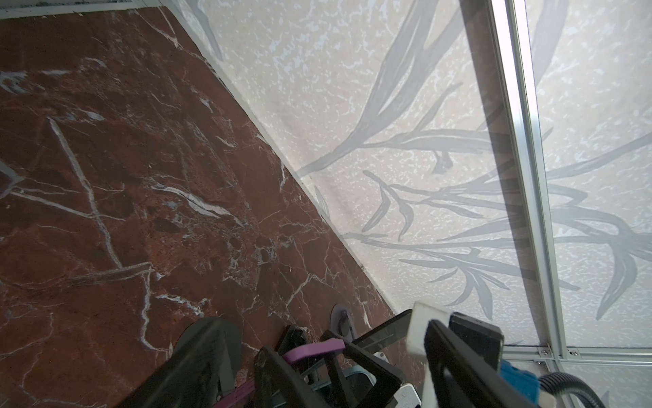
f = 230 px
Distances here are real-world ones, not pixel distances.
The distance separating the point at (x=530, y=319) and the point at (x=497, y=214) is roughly 40.2 centimetres.
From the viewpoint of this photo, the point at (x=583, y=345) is 65.2 centimetres away.
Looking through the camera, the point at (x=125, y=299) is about 21.7 centimetres away.
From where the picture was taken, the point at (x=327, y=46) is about 36.1 centimetres away.
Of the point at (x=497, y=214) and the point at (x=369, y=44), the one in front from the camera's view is the point at (x=369, y=44).
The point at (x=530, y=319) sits 64.4 centimetres from the camera.
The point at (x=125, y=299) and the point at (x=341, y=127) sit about 38.2 centimetres from each other.
